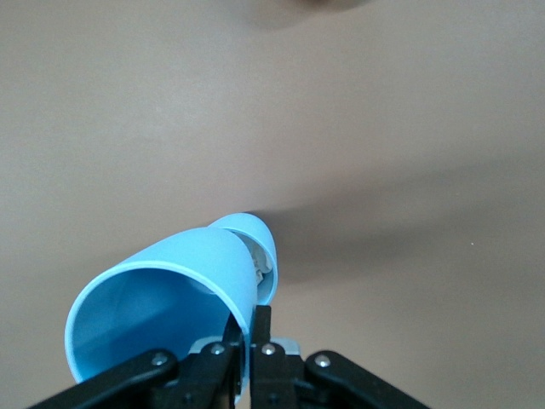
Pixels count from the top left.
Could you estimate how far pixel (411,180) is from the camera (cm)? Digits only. 33.6
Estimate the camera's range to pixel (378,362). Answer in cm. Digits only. 37.9
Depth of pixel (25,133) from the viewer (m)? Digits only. 0.342
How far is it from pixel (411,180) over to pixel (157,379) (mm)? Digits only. 303
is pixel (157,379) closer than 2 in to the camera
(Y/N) N
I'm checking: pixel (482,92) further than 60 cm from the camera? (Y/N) N
